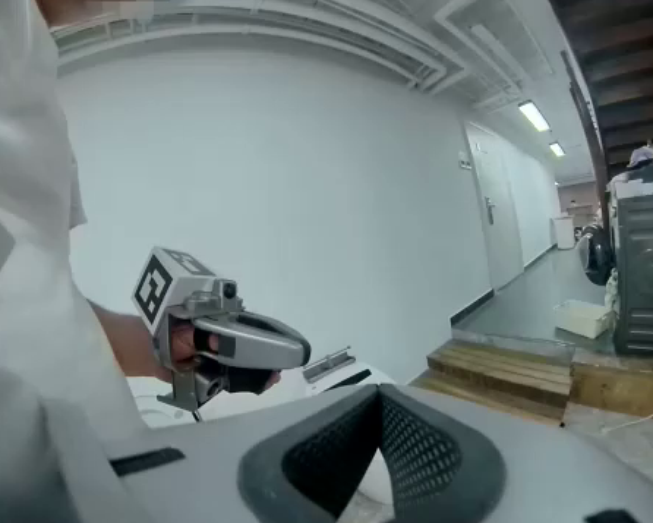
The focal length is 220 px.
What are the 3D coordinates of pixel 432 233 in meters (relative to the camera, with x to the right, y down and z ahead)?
(0.844, -0.238, 1.618)

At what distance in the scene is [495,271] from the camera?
1.98 m

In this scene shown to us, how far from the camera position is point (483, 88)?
6.140ft

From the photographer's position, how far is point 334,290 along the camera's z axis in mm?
1273

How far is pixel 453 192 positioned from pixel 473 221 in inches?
16.07

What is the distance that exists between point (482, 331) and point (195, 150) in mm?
2200

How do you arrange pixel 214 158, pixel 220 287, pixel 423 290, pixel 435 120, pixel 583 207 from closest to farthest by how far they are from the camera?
1. pixel 220 287
2. pixel 214 158
3. pixel 423 290
4. pixel 435 120
5. pixel 583 207

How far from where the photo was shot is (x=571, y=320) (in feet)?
2.66

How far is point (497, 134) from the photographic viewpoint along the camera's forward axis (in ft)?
7.84

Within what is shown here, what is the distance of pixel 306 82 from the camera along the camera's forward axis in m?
1.31

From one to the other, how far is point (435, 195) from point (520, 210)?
211.1cm

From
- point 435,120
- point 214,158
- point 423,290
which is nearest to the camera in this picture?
point 214,158

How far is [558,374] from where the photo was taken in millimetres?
691

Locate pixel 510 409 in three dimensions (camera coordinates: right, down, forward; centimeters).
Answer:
(94.8, 81.0, 75.3)

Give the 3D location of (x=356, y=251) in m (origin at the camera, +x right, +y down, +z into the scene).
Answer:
(0.182, -0.065, 1.346)

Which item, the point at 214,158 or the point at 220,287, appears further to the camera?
the point at 214,158

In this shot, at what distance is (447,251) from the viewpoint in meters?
1.67

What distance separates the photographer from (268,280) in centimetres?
115.2

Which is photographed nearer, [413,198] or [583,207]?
[413,198]

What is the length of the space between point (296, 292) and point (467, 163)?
2.18 metres

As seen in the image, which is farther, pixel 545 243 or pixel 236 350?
pixel 545 243

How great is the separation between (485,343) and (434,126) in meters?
2.02

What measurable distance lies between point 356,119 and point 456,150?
1.20m
